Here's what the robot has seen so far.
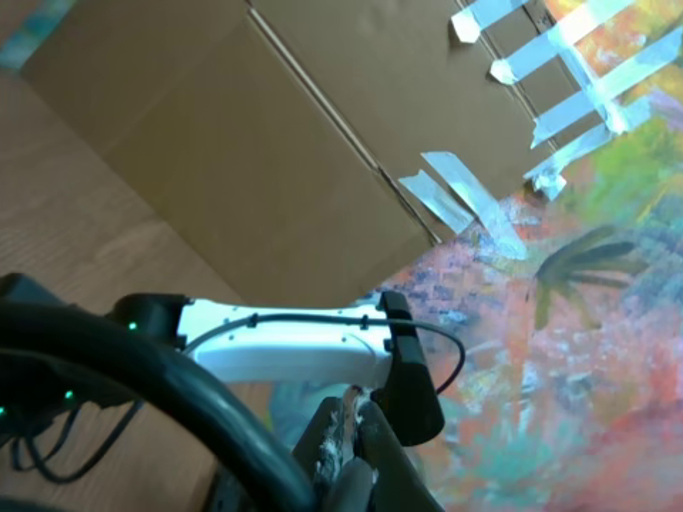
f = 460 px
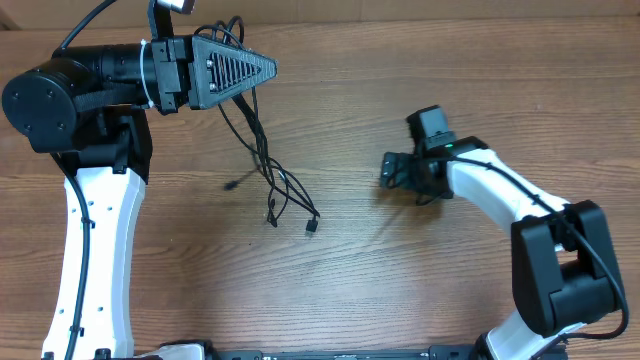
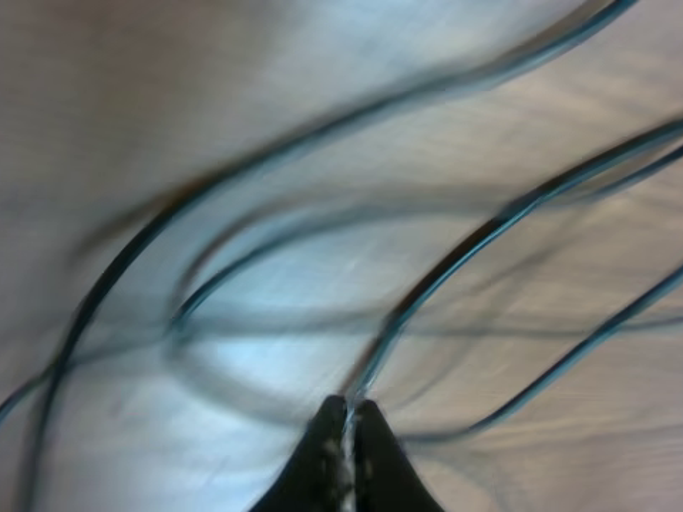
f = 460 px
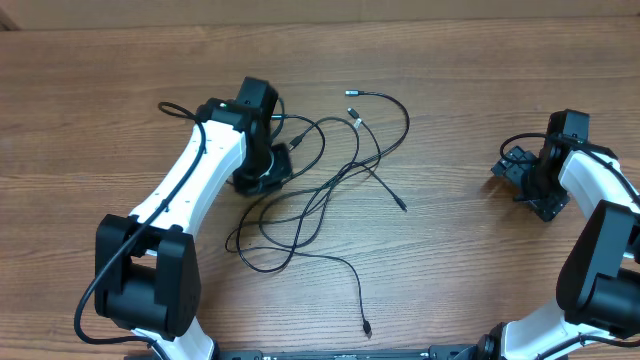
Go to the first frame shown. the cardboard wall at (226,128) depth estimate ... 942 mm
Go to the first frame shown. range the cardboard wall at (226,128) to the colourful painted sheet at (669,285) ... 1038 mm
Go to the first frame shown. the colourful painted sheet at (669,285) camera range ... 1027 mm
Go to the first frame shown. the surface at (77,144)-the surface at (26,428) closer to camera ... the surface at (26,428)
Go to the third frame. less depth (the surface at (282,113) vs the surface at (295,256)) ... the surface at (282,113)
